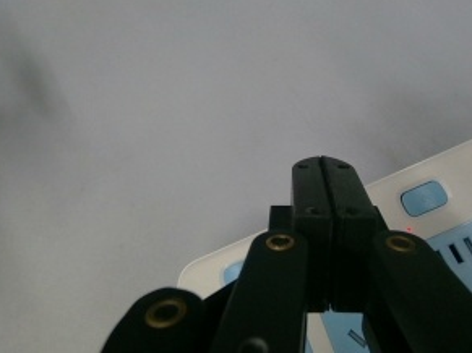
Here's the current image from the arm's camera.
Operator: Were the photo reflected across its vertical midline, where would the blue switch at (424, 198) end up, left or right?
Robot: left
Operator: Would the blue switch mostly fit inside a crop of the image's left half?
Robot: no
